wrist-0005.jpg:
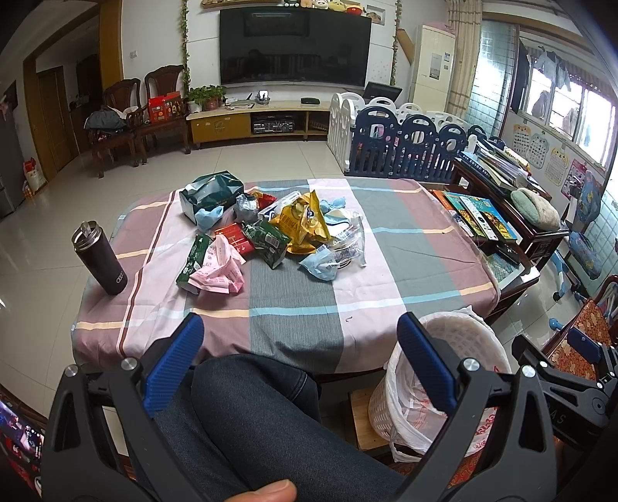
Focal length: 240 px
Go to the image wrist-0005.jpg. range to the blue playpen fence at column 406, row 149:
166.0 cm.
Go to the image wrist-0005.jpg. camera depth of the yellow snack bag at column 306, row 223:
47.6 cm.
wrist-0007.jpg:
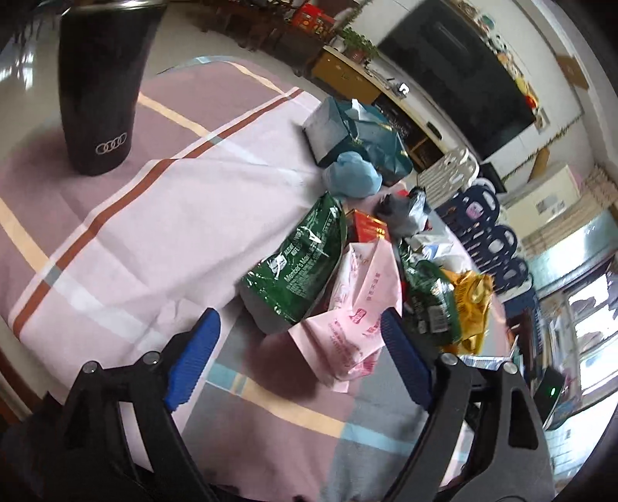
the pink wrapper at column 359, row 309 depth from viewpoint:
15.9 cm.
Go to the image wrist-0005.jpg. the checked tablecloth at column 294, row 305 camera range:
41.3 cm.
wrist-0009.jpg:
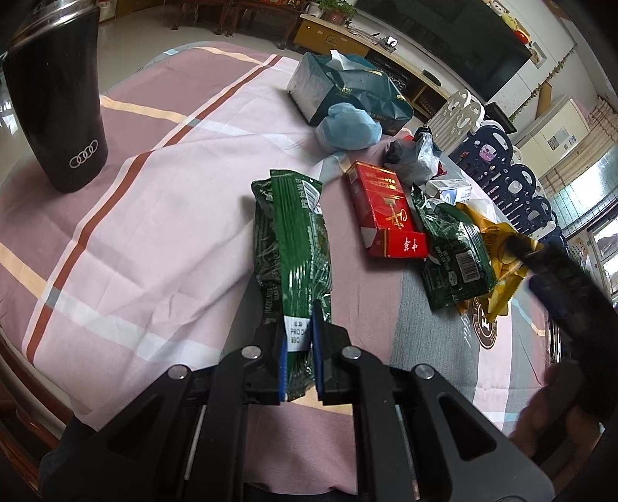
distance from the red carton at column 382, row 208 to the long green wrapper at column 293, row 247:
12.2 cm.
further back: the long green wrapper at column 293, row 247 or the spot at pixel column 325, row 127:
The spot at pixel column 325, row 127.
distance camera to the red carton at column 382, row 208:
20.1 cm.
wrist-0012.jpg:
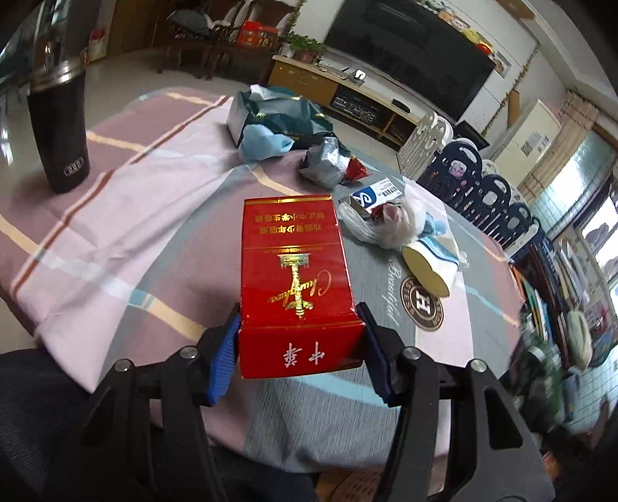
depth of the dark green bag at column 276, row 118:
31.1 cm.
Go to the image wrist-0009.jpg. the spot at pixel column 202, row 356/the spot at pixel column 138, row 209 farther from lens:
The spot at pixel column 138, row 209.
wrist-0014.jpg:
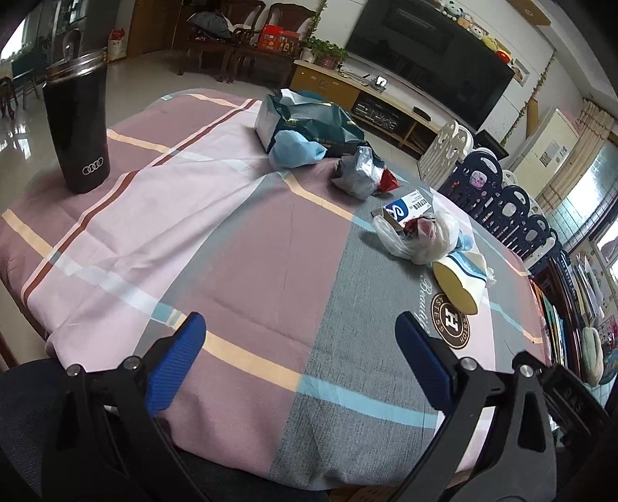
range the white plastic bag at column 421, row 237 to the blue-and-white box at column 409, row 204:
9.8 cm.
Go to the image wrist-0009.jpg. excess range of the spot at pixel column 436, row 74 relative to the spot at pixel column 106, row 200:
149.2 cm.
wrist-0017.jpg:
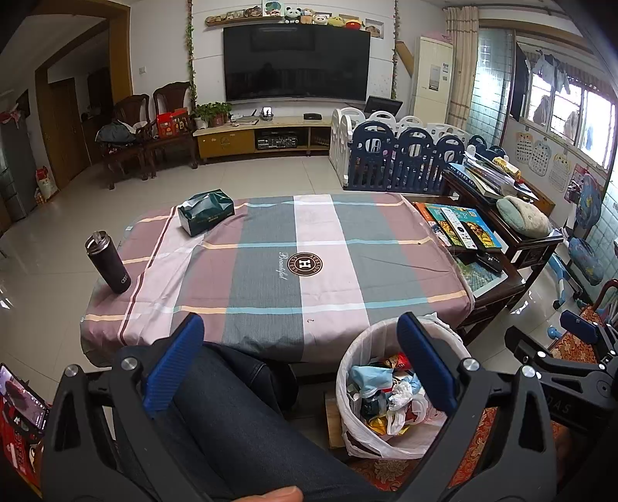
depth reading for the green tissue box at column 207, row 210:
65.2 cm.
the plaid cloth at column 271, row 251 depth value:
60.9 cm.
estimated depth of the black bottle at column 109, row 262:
42.5 cm.
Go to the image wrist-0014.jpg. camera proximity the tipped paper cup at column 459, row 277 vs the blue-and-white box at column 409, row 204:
The tipped paper cup.
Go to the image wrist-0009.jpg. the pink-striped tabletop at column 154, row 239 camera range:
13.9 cm.
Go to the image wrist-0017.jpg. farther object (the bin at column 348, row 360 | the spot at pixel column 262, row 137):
The spot at pixel column 262, row 137.
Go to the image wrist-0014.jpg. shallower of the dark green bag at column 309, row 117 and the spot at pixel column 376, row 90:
The dark green bag at column 309, row 117.
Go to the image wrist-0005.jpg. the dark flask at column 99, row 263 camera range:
33.5 cm.
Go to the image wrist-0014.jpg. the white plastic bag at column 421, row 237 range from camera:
25.6 cm.
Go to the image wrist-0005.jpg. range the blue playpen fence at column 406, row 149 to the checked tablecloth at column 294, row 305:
177.2 cm.
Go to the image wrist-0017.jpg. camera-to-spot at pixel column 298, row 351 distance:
42.7 cm.
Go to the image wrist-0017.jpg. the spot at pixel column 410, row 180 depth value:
183.9 cm.
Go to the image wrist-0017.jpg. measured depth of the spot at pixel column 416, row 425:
34.4 cm.
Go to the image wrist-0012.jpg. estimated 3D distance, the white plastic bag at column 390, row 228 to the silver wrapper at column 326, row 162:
11.9 cm.
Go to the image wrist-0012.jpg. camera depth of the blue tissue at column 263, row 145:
27.0 cm.
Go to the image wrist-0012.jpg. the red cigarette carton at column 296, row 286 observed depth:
11.2 cm.
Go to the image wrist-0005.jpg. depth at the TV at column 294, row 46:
190.3 cm.
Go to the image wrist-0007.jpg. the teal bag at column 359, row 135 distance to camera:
26.5 cm.
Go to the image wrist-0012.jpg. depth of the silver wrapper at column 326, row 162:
29.8 cm.
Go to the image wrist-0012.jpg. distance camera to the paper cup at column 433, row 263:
28.0 cm.
